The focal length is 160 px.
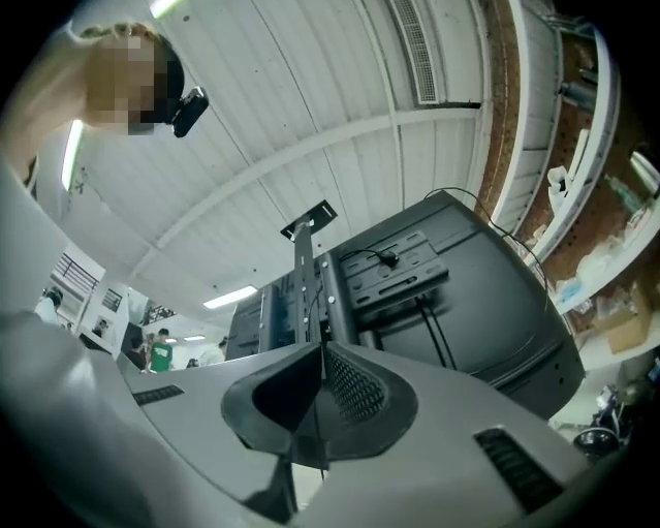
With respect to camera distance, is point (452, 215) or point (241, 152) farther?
point (241, 152)

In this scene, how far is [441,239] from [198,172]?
200.7cm

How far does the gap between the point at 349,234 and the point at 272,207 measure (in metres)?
1.092

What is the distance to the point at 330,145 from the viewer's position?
1.253 metres

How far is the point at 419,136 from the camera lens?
1235 mm

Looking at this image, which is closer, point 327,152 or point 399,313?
point 399,313

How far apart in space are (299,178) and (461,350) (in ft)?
5.649

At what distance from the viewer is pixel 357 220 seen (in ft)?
6.614

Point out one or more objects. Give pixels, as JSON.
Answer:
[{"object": "thin black cable", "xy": [384, 258]}]

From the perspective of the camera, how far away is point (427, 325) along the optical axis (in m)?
0.292

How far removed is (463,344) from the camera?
0.231 metres

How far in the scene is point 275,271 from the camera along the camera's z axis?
2534mm

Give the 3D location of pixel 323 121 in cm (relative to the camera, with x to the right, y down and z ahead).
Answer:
(-5.1, -125.7, 108.9)

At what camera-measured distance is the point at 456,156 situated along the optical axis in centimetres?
139.8

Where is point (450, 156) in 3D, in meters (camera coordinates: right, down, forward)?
(1.480, -1.309, 1.399)

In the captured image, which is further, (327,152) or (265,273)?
(265,273)

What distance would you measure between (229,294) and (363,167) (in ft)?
8.263

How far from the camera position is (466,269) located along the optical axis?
0.990 ft
